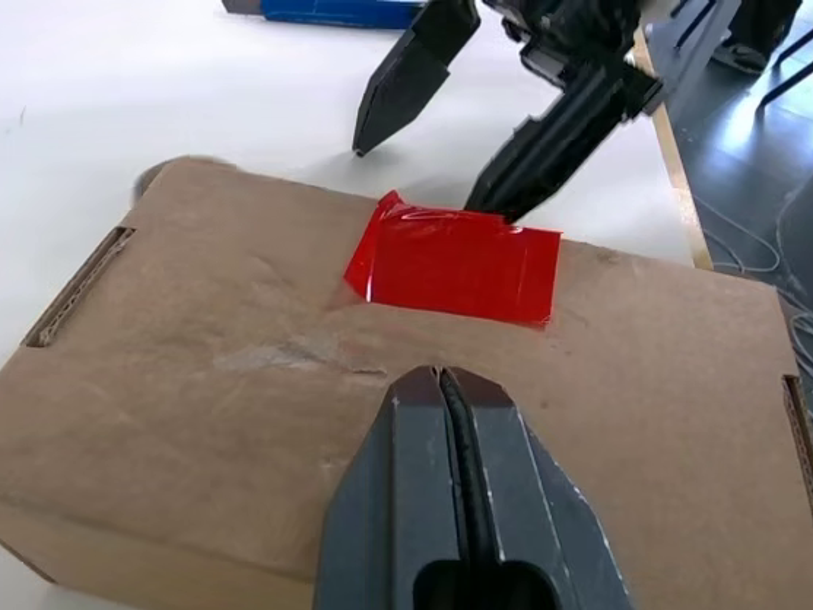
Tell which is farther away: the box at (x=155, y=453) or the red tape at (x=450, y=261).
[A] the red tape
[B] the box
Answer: [A] the red tape
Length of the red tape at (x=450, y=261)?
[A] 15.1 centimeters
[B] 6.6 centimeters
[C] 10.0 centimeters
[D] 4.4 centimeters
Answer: [D] 4.4 centimeters
